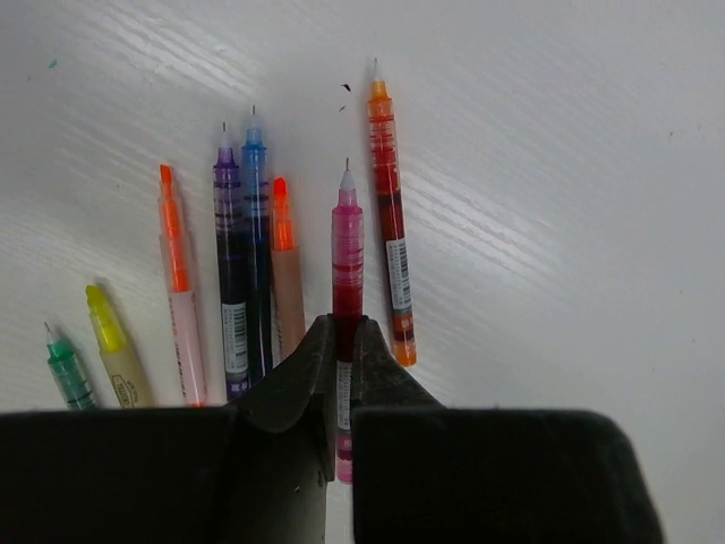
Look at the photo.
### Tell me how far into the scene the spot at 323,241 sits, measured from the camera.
17.3 centimeters

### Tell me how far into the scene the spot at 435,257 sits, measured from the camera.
18.5 centimeters

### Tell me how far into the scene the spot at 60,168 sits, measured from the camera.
14.7 centimeters

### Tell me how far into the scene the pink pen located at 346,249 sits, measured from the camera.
14.1 centimeters

